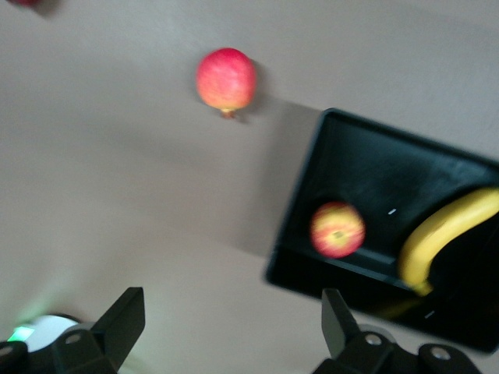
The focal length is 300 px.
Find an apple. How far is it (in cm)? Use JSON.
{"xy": [337, 224], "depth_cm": 39.8}
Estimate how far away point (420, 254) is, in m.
0.428
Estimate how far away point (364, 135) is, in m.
0.426
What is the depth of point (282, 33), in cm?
40.2
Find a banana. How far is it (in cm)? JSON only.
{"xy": [466, 212], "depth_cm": 40.6}
